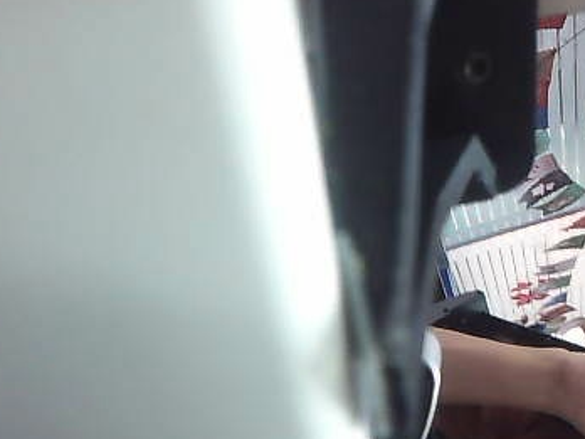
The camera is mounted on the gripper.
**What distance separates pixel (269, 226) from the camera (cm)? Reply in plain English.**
Pixel (269, 226) sits 7 cm from the camera.

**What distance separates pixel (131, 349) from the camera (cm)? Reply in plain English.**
Pixel (131, 349) sits 7 cm from the camera.

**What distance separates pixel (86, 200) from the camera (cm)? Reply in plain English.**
Pixel (86, 200) sits 7 cm from the camera.

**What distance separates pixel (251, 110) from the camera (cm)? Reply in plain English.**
Pixel (251, 110) sits 7 cm from the camera.

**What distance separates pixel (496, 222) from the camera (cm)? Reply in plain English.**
Pixel (496, 222) sits 282 cm from the camera.

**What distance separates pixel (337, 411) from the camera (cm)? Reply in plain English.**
Pixel (337, 411) sits 8 cm from the camera.

